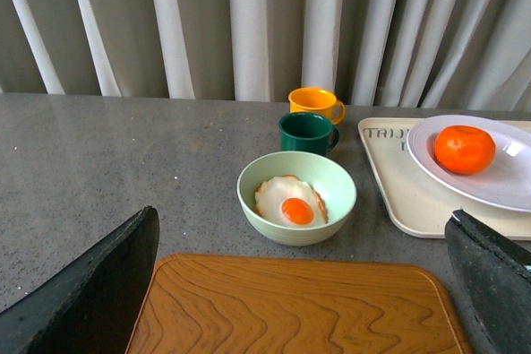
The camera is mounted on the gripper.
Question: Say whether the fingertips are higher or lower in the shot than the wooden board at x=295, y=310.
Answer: Higher.

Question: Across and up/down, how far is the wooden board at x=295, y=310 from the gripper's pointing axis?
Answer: Right: 1.6 cm and down: 21.9 cm.

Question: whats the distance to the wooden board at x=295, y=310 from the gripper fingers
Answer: About 25.2 cm.

